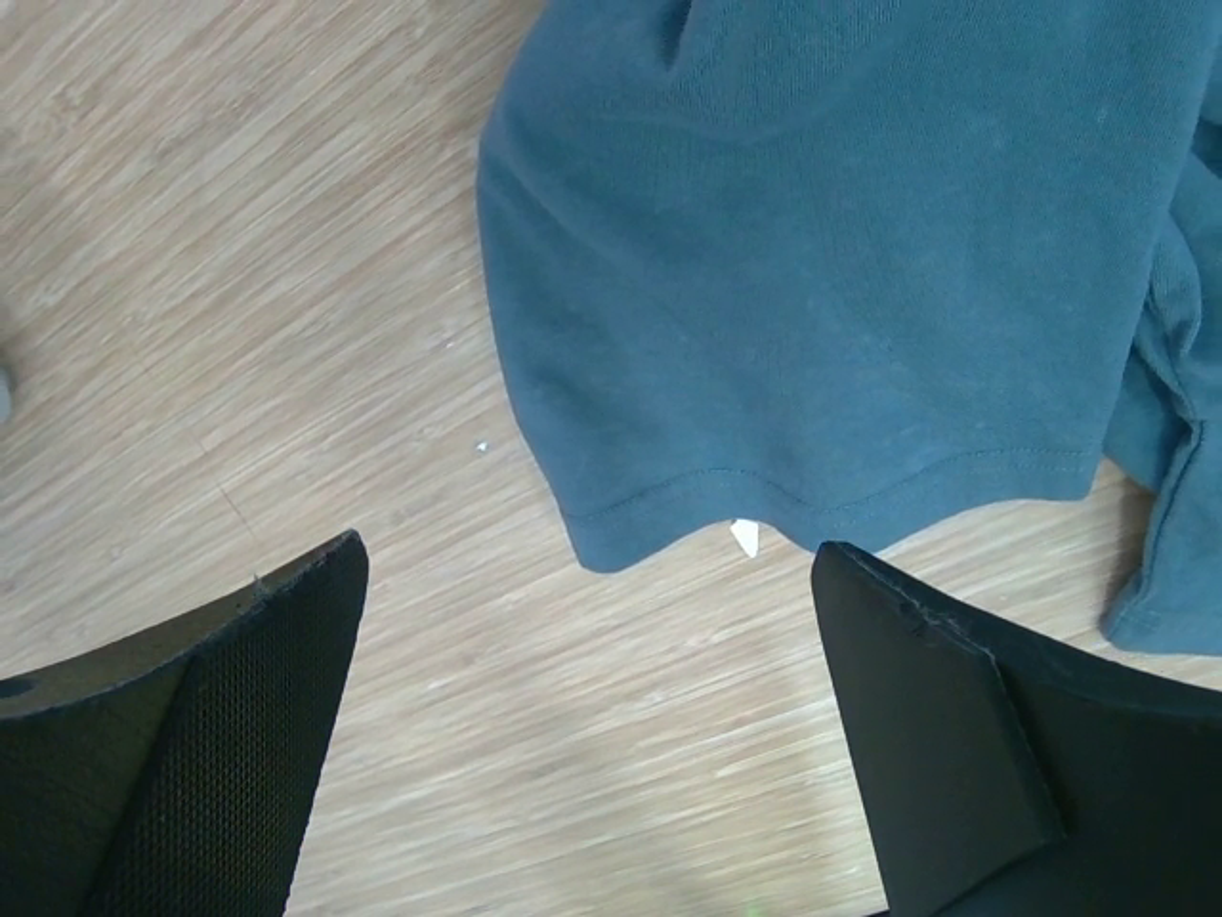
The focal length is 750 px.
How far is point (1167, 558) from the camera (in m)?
0.237
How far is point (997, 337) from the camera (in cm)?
20.0
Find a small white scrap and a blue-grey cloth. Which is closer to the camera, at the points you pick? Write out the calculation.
Small white scrap: pixel (745, 530), depth ≈ 26.7 cm
Blue-grey cloth: pixel (821, 258), depth ≈ 19.2 cm
Comparison: 19.2 < 26.7
Closer: blue-grey cloth
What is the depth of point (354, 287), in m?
0.241
